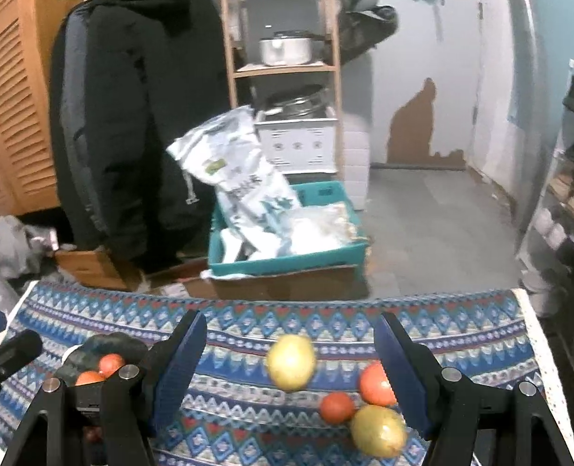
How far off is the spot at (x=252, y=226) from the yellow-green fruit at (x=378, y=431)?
507mm

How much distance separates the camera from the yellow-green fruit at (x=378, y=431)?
261mm

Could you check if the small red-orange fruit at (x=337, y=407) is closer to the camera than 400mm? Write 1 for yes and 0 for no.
1

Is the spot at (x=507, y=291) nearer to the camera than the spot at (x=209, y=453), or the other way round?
the spot at (x=209, y=453)

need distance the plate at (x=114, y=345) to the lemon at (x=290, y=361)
299mm

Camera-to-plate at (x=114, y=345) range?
393mm

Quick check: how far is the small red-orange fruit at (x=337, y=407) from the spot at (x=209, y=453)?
175mm

